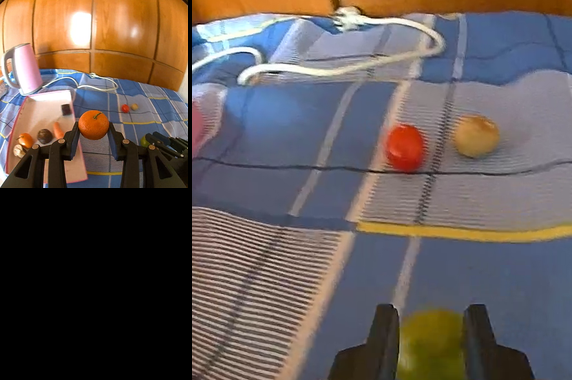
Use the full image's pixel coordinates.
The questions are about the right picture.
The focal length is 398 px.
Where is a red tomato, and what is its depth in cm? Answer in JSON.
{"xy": [404, 147], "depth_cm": 23.0}
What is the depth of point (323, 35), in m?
0.43
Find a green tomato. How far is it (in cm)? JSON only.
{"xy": [432, 357], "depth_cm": 12.7}
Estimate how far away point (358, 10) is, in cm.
43.3
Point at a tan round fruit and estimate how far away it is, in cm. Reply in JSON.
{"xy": [476, 137], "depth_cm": 23.0}
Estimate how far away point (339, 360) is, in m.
0.09
